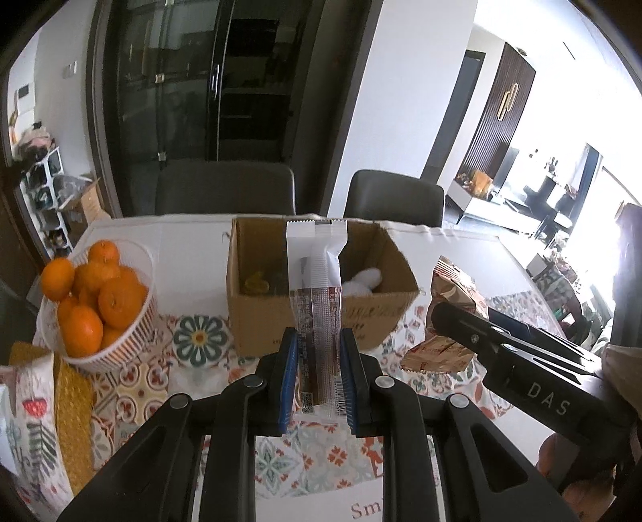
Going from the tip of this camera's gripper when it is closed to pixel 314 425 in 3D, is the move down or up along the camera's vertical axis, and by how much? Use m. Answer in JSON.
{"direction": "down", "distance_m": 0.176}

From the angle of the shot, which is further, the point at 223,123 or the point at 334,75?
the point at 223,123

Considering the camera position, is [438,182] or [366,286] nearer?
[366,286]

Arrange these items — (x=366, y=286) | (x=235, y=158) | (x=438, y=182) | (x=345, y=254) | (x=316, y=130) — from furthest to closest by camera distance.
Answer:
(x=438, y=182) → (x=235, y=158) → (x=316, y=130) → (x=345, y=254) → (x=366, y=286)

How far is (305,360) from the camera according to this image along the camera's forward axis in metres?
0.114

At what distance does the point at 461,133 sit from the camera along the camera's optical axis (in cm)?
217.0

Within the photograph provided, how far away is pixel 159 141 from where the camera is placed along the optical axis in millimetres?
1091

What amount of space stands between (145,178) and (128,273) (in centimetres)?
134.6

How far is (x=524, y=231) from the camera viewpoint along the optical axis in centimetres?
267.8

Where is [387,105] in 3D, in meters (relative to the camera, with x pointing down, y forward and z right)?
(-0.937, 1.105, 0.386)

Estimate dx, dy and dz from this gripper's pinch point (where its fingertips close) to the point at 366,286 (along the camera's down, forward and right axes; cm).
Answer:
(-1.3, 25.6, 7.7)

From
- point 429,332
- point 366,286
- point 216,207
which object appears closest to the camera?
point 429,332

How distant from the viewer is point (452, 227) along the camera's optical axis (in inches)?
91.17

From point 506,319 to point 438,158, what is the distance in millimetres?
3278

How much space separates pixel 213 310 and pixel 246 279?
0.262 feet

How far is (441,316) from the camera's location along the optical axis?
134mm

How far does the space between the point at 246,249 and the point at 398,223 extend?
1.580 ft

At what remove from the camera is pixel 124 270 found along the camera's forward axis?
0.334m

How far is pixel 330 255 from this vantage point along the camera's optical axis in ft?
0.385

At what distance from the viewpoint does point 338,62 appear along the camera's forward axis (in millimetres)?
1043

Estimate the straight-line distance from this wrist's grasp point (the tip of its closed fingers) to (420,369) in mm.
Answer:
79

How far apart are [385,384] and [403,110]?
1518 mm

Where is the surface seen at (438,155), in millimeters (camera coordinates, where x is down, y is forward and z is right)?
(-1521, 2650, 1557)

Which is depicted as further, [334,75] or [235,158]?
[235,158]

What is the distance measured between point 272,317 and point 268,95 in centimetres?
306.2

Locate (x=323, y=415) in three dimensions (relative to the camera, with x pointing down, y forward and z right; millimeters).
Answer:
(79, 121, 3)

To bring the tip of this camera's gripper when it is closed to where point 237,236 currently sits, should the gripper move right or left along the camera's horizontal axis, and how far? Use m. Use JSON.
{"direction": "left", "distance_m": 0.117}
